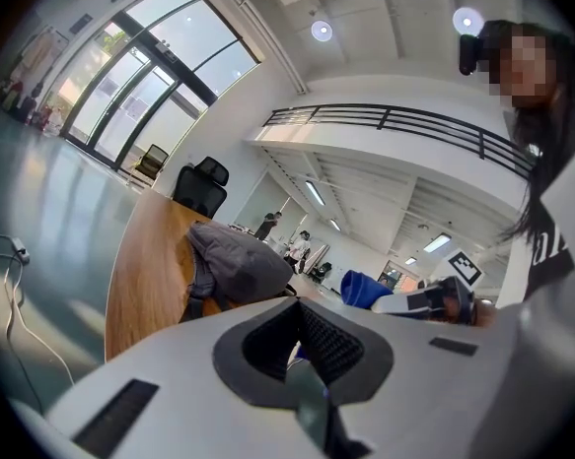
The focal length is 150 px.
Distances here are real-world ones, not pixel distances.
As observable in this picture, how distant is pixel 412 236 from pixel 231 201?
5.06 meters

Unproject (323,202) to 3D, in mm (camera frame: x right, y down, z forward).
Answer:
(1108, -826, 4400)

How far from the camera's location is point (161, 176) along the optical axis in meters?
2.69

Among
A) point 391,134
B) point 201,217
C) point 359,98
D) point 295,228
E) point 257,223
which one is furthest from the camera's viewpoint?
point 295,228

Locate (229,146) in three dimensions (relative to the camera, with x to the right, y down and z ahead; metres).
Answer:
(-1.495, -2.092, 3.358)

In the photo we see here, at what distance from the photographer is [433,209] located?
77.76 inches

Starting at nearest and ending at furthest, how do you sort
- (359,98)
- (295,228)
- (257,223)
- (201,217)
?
(201,217) < (359,98) < (257,223) < (295,228)

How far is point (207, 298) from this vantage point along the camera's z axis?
0.34 metres

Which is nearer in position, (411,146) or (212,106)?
(411,146)

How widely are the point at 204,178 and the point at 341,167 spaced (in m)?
2.50

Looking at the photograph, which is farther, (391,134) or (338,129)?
(338,129)

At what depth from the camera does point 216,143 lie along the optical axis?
10.304ft

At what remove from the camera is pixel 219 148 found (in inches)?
127.06

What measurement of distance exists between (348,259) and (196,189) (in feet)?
16.01

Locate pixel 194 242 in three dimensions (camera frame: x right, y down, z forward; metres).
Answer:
(-0.334, 0.050, 0.495)

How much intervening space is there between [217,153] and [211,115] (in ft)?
3.03

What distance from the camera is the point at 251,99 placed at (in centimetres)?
311.0

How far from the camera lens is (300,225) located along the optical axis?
564.3 cm

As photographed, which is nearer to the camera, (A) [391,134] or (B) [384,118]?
(A) [391,134]

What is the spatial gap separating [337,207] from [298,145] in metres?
2.58

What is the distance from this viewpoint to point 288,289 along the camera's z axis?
683 millimetres

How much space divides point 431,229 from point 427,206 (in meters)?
0.90

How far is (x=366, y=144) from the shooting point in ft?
5.62
